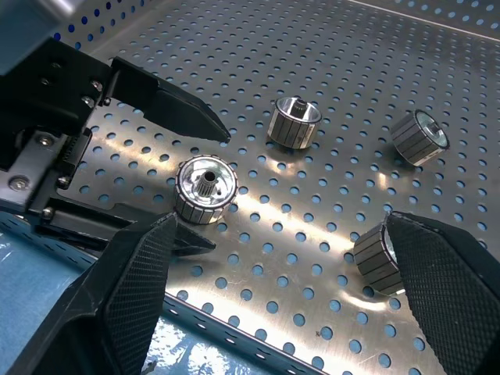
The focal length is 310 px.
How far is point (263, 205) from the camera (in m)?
0.21
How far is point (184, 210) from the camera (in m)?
0.19
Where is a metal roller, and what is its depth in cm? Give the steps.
Location: (419, 138)
Edge pixels: (405, 115), (430, 158)
Size in the image = sqrt((430 - 405)^2 + (158 - 115)^2) = 50 px
Actual size ≈ 4.0 cm
Distance = focal length * actual size / size in the image = 310 * 4.0 / 50 = 24.8 cm
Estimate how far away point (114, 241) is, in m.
0.07
